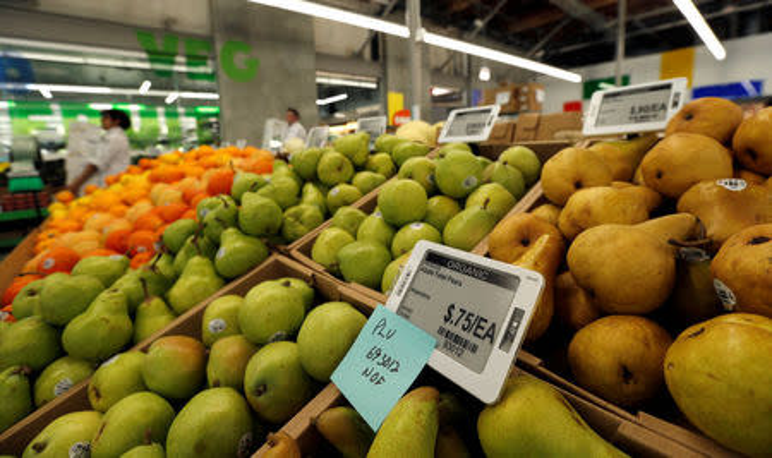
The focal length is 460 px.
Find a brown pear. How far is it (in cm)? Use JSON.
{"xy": [620, 359], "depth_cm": 31.5}
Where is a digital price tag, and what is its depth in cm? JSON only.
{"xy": [467, 313], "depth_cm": 31.7}
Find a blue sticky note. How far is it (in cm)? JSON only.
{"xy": [383, 364], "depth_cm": 33.5}
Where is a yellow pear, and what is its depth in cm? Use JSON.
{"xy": [548, 270], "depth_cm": 38.4}
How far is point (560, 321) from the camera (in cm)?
39.7
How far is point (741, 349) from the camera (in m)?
0.24
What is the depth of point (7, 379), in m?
0.49
